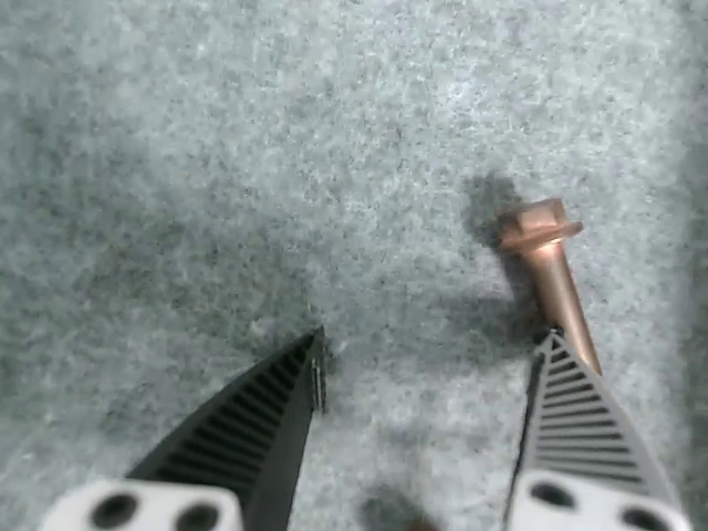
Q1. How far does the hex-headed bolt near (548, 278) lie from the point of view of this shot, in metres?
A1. 0.107 metres

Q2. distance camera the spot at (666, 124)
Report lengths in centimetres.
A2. 12.2 centimetres

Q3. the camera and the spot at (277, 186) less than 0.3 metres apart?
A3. yep

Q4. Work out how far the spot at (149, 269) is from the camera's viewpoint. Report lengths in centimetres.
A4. 10.6 centimetres

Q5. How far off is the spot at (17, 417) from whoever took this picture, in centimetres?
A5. 10.1 centimetres

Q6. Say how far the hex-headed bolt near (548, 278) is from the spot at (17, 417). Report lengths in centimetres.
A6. 11.3 centimetres

